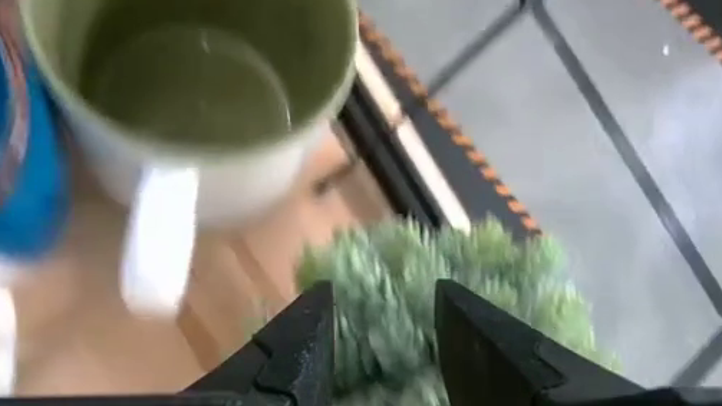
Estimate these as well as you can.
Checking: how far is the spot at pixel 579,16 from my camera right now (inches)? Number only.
67.9
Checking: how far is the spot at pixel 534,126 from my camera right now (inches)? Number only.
59.9
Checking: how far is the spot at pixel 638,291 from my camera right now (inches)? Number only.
58.9
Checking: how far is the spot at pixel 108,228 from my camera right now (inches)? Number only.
9.2
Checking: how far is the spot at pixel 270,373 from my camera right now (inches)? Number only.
2.4
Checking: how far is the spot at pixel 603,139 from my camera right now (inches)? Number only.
63.6
